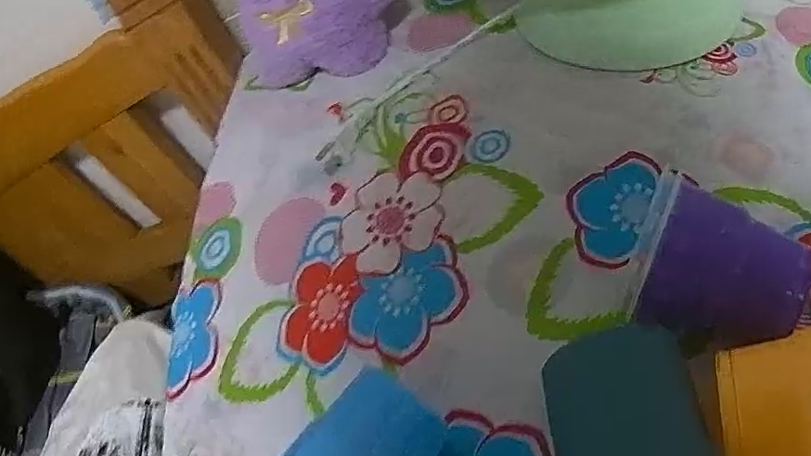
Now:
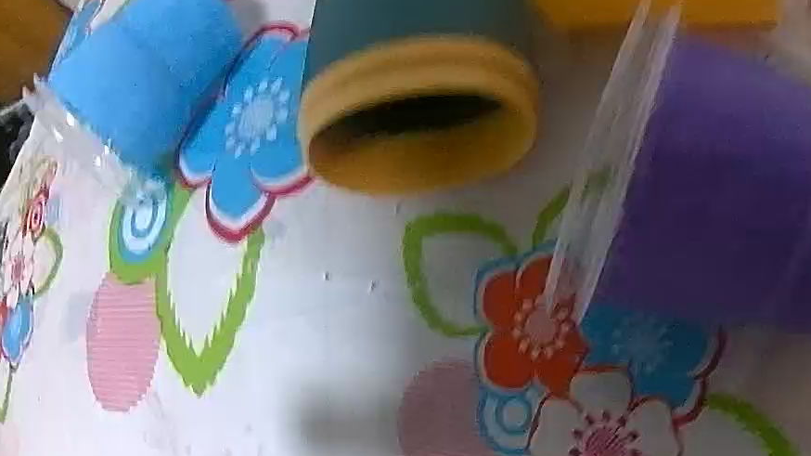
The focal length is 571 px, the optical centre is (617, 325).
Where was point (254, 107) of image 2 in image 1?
out of view
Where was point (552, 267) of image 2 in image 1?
out of view
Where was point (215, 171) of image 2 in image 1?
out of view
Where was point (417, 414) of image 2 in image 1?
out of view
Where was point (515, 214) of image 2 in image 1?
out of view
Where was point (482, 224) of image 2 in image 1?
out of view
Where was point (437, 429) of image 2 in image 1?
out of view
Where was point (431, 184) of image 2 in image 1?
out of view
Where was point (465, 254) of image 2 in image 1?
out of view
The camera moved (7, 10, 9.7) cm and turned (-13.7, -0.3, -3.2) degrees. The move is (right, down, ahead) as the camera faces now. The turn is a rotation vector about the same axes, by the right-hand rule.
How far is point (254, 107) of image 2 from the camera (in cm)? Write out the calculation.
In image 1: out of view, so can't triangulate
Estimated depth ≈ 17.8 cm
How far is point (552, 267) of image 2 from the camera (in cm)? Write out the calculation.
In image 1: out of view, so can't triangulate
Estimated depth ≈ 16.2 cm
